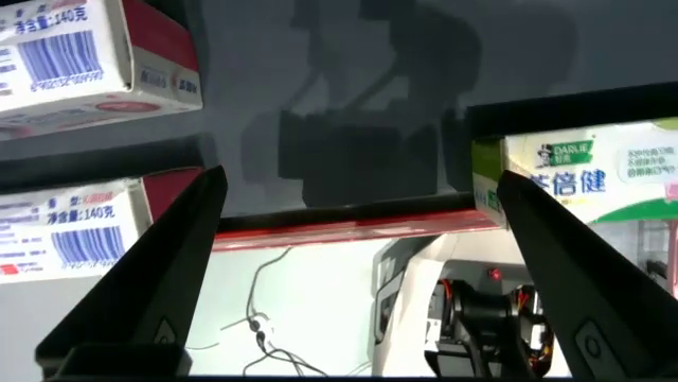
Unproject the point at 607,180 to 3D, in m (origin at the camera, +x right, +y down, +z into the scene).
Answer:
(0.105, -0.007, 0.137)

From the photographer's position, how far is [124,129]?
210 mm

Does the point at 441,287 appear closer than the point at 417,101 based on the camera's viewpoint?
No

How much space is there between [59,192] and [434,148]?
0.601ft

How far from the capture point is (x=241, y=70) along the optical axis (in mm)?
197

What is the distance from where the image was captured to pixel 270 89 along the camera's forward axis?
0.196 metres

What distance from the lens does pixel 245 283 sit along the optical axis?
48.42 inches

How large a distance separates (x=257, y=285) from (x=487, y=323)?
752 mm

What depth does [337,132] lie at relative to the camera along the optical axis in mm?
196

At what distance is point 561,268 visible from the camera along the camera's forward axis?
0.305 feet

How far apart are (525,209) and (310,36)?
0.143m

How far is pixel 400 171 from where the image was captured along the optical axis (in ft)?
0.644

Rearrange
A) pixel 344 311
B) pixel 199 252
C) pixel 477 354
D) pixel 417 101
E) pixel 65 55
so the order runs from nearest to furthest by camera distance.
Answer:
pixel 199 252 < pixel 65 55 < pixel 417 101 < pixel 477 354 < pixel 344 311

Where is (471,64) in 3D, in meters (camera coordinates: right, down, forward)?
(0.069, -0.070, 0.182)

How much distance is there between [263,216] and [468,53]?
0.479 feet

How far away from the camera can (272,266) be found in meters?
1.209

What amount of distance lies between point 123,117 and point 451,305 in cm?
91.1

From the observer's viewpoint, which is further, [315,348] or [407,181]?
[315,348]

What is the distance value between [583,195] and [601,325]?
7.6 centimetres

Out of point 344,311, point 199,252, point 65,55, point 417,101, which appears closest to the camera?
point 199,252

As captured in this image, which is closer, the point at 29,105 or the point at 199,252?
the point at 199,252

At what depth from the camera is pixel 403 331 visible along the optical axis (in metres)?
0.934

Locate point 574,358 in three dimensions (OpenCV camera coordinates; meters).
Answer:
(0.061, 0.042, 0.091)
